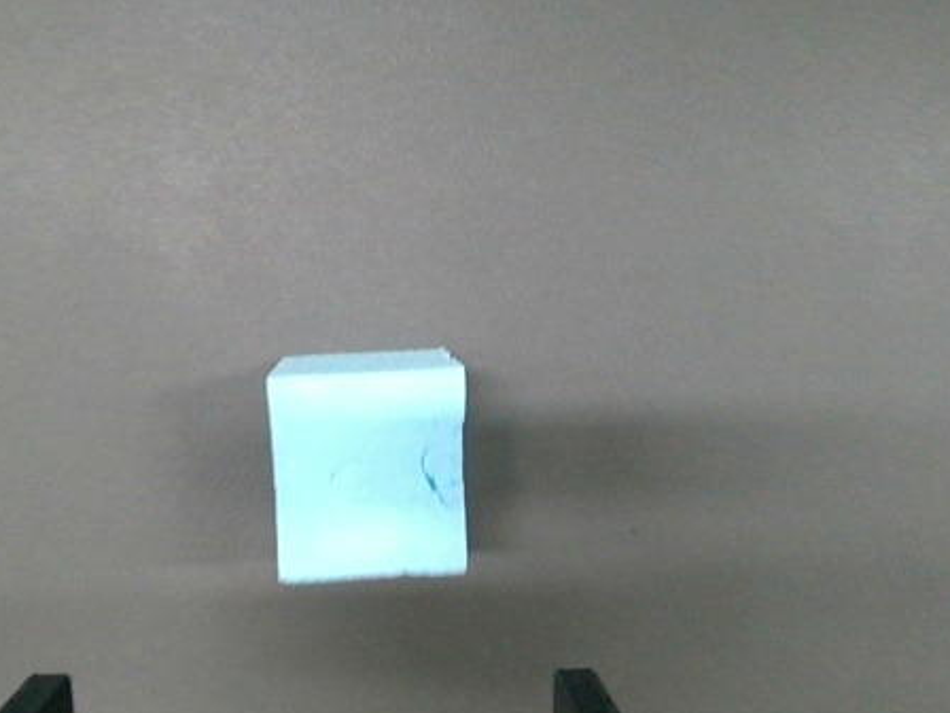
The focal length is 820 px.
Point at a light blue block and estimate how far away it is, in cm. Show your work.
Pixel: (365, 425)
Edges: (274, 471), (460, 460)
Apparent size = √((460 − 274)² + (471 − 460)²) = 186 px
True size ≈ 5.2 cm
Distance = focal length × true size ÷ apparent size = 820 × 5.2 ÷ 186 = 22.9 cm
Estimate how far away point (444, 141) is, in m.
0.281
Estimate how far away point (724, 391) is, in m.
0.293
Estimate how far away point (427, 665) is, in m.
0.308
